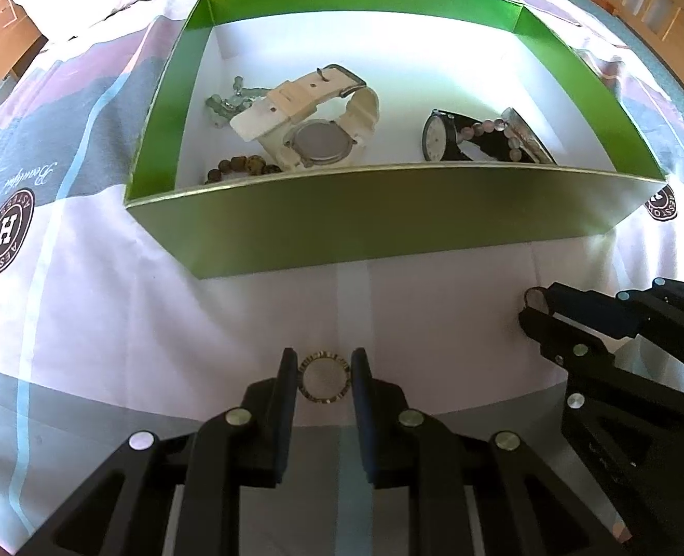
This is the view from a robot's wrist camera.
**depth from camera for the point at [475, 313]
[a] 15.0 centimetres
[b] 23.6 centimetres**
a

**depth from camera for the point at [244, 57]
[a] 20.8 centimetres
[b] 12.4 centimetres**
a

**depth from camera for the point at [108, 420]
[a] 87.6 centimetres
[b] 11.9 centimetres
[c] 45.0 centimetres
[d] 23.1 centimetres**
b

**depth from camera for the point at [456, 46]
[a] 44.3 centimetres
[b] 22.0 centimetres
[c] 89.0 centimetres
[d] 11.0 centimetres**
b

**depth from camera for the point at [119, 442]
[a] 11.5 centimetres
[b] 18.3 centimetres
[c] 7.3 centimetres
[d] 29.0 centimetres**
a

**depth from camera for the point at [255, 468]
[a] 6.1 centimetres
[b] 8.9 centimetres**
a

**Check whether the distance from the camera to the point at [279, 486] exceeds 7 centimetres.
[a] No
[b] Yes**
b

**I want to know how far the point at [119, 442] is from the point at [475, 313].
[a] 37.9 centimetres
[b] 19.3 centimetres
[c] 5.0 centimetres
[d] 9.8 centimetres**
b

